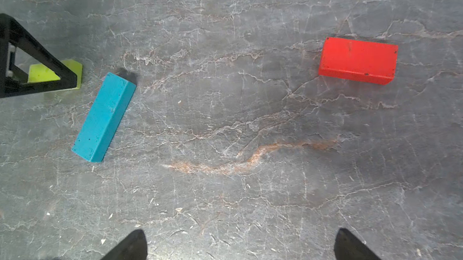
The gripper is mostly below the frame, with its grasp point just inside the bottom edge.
For a straight-on approach to the red block seen at (358, 61), shift the end effector four inches right and two inches up.
The forward offset of the red block seen at (358, 61) from the gripper's fingertips along the gripper's axis is five inches.
